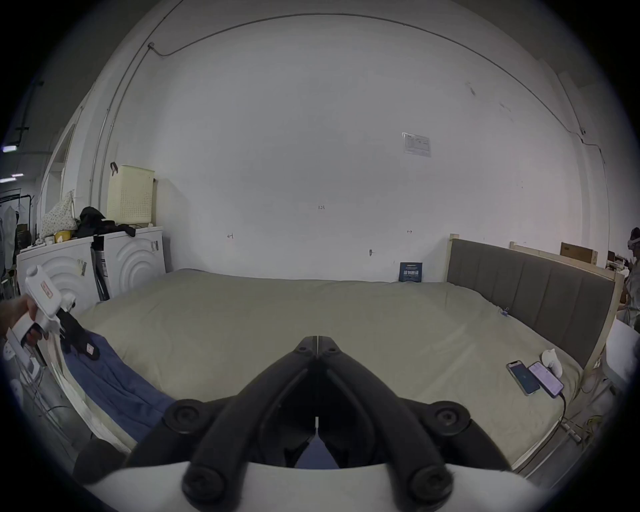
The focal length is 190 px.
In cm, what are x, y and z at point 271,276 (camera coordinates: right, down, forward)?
(-33.9, 13.9, 128.1)

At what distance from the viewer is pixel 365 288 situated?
3.414 feet

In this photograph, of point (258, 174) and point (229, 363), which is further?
point (258, 174)

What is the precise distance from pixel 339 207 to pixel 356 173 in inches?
10.08

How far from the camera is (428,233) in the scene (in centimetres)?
119.4

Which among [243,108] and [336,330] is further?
[243,108]

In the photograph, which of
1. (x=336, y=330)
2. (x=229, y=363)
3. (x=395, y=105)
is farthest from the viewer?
(x=395, y=105)

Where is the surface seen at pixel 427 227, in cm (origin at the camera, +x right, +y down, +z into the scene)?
(75.5, -20.6, 118.7)

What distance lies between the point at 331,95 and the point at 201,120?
1.07 m

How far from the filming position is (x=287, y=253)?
4.106ft

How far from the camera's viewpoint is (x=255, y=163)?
3.809ft

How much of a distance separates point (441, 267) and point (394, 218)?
1.739 feet

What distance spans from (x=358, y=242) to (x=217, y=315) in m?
0.93

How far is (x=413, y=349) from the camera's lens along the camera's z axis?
0.49 m

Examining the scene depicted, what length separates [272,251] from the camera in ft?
4.12

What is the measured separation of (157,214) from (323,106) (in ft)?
5.38

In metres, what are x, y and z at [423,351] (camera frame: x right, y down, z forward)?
(0.314, 0.289, 0.474)

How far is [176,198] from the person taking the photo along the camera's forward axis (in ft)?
4.01

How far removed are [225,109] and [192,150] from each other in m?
0.43

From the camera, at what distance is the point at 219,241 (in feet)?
4.14

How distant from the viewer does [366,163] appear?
1138 mm

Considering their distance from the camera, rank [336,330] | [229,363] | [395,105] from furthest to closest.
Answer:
[395,105], [336,330], [229,363]

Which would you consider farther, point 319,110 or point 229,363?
point 319,110
